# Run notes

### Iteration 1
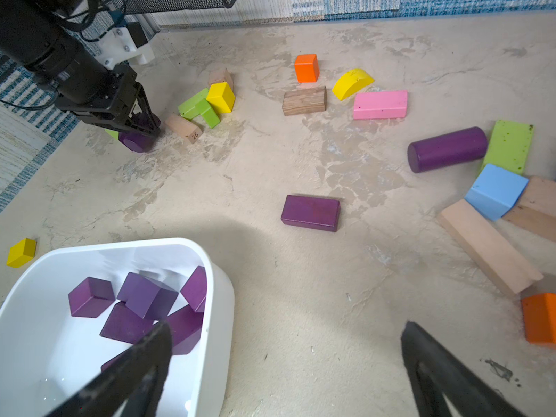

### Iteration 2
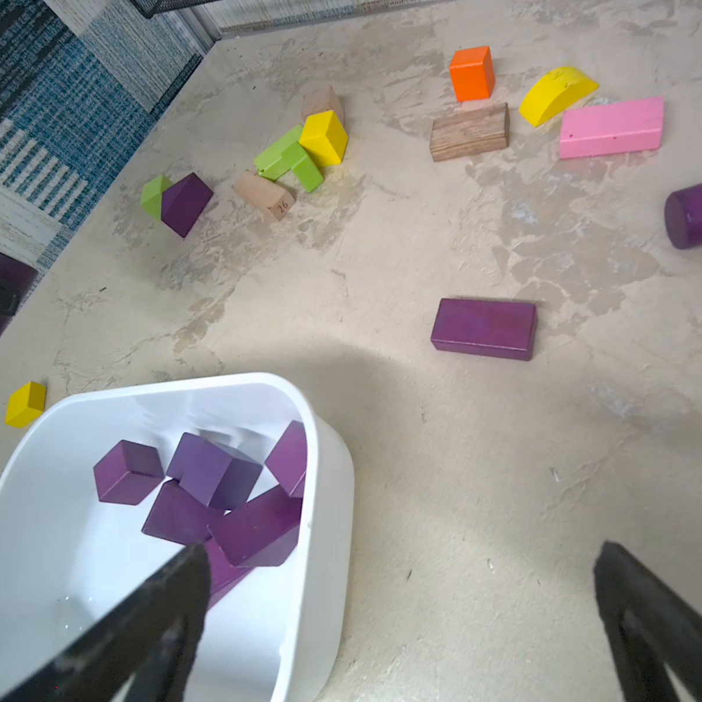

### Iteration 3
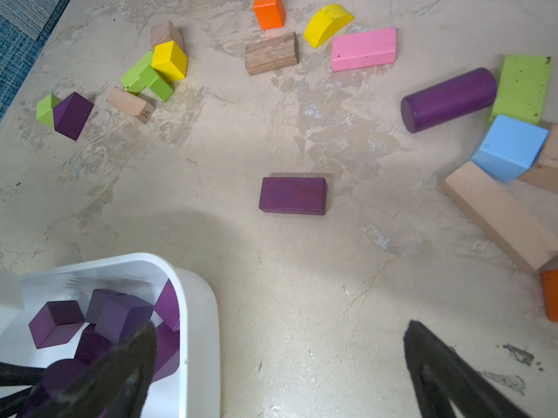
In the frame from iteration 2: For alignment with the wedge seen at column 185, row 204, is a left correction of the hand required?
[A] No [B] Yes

[B] Yes

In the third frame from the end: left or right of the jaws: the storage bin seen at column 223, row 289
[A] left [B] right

[A] left

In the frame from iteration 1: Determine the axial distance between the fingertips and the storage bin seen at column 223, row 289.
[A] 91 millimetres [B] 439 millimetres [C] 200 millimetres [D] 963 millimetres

[A] 91 millimetres

